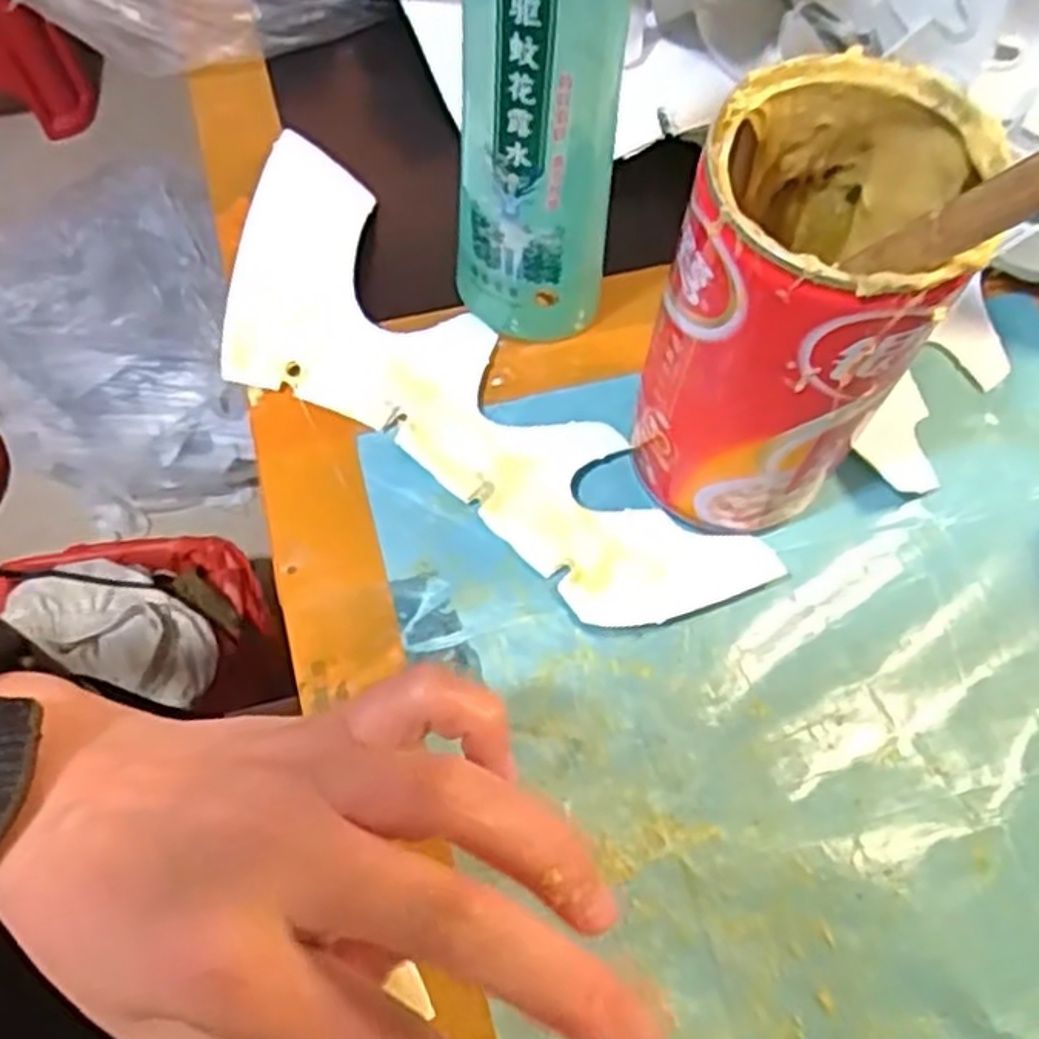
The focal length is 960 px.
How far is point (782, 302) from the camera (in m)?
0.226
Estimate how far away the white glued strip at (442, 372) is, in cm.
31.1
